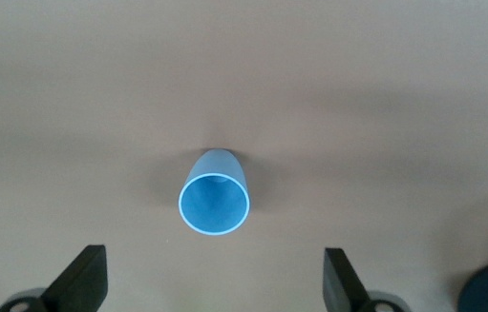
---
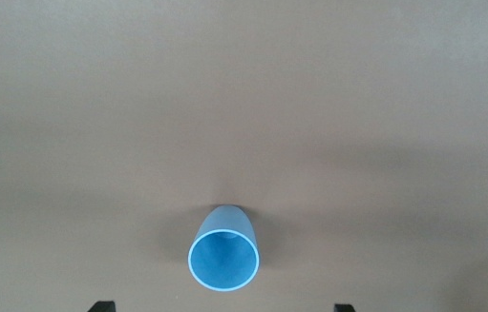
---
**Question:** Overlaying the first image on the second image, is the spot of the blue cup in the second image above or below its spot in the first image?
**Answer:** below

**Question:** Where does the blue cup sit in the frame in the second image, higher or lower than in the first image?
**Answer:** lower

